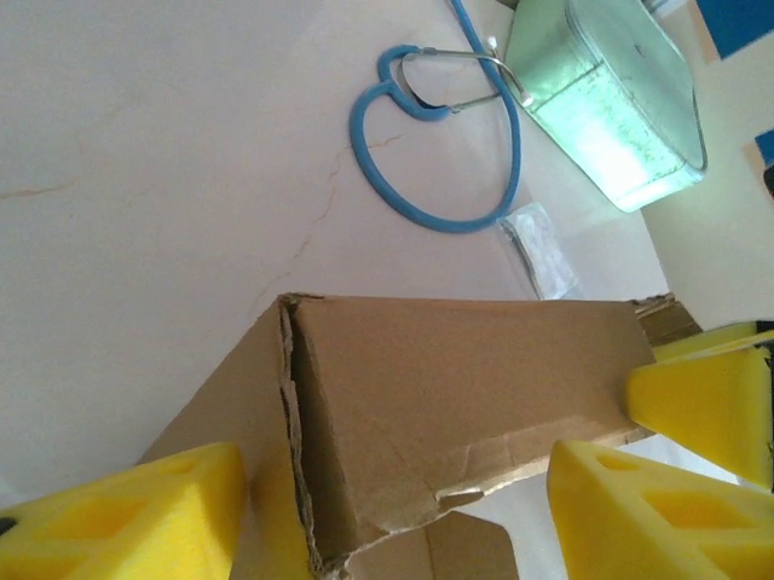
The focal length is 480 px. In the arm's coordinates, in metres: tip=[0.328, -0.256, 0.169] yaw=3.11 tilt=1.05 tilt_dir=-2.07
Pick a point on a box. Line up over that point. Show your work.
Box: at (375, 413)
Going straight down, the gripper lands at: (395, 466)
Error right in the picture ≈ -0.008 m
Error up in the picture ≈ 0.009 m
Picture right, in the arm's axes = (cos(yaw), sin(yaw)) = (cos(3.11), sin(3.11)) = (-1.000, 0.032)
Picture up, in the arm's axes = (-sin(yaw), cos(yaw)) = (-0.032, -1.000)
Move = error right · picture right + error up · picture up = -0.008 · (-1.000, 0.032) + 0.009 · (-0.032, -1.000) = (0.008, -0.009) m
Target = tip + move = (0.328, -0.256) + (0.008, -0.009) = (0.336, -0.265) m
Distance to move = √(0.008² + (-0.009)²) = 0.012 m
Lined up already (within 0.02 m)? 0.012 < 0.02, so yes
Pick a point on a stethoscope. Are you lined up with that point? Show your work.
Stethoscope: at (402, 93)
Going straight down, the gripper lands at: (395, 466)
Error right in the picture ≈ 0.113 m
Error up in the picture ≈ 0.289 m
Picture right, in the arm's axes = (cos(yaw), sin(yaw)) = (cos(3.11), sin(3.11)) = (-1.000, 0.032)
Picture up, in the arm's axes = (-sin(yaw), cos(yaw)) = (-0.032, -1.000)
Move = error right · picture right + error up · picture up = 0.113 · (-1.000, 0.032) + 0.289 · (-0.032, -1.000) = (-0.122, -0.285) m
Target = tip + move = (0.328, -0.256) + (-0.122, -0.285) = (0.206, -0.541) m
Distance to move = √((-0.122)² + (-0.285)²) = 0.310 m
Lined up (within 0.02 m)? 0.310 ≥ 0.02, so no
